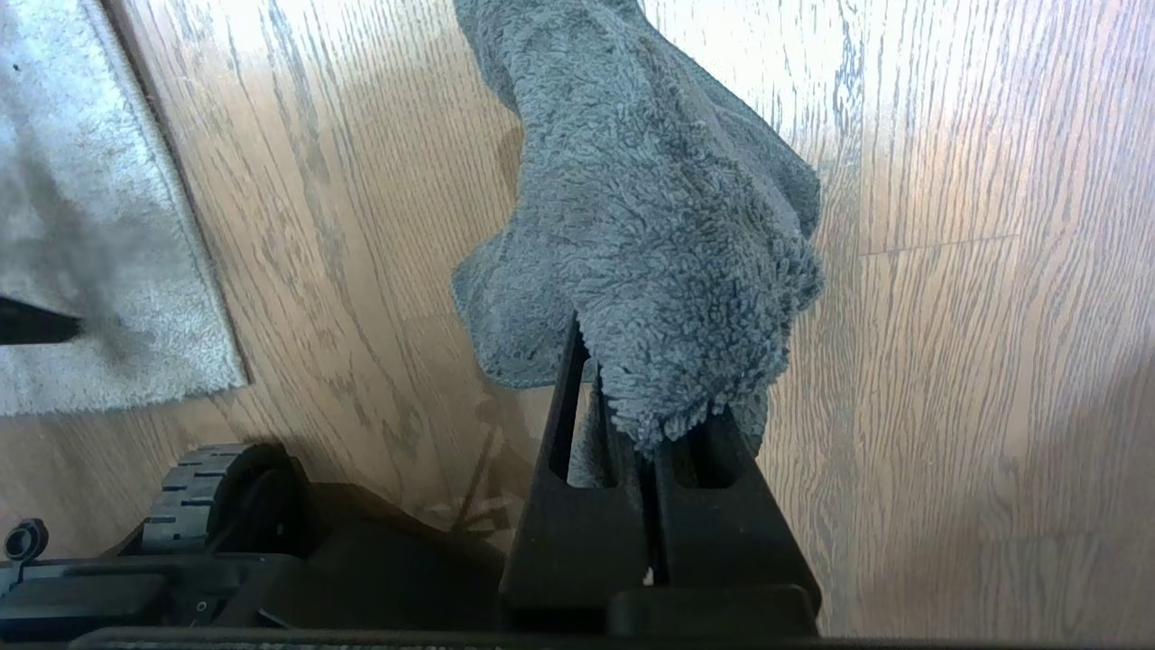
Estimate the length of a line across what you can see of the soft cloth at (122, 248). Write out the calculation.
Actual span: about 28.4 cm
Edges: (122, 51), (122, 406)
Span in pixels = 406 - 51 = 355 px
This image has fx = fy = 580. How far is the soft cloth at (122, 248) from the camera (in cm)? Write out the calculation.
Distance from the camera = focal length * actual span / span in pixels = 580 * 28.4 / 355 = 46.4 cm
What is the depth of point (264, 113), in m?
0.430
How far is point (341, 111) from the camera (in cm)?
42.9
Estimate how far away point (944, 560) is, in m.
0.582
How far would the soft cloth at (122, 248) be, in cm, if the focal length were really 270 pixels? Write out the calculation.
Distance from the camera = focal length * actual span / span in pixels = 270 * 28.4 / 355 = 21.6 cm
